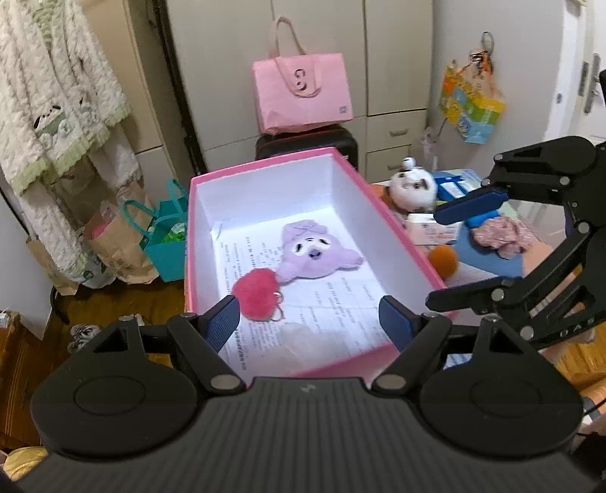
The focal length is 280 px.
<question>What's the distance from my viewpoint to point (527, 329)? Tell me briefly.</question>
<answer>I'd estimate 3.7 inches.</answer>
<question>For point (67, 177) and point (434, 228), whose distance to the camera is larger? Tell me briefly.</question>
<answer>The more distant is point (67, 177).</answer>
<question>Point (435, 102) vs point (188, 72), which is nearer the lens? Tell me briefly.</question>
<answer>Point (188, 72) is nearer the lens.</answer>
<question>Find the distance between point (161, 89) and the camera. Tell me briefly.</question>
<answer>I'd say 38.4 inches.</answer>
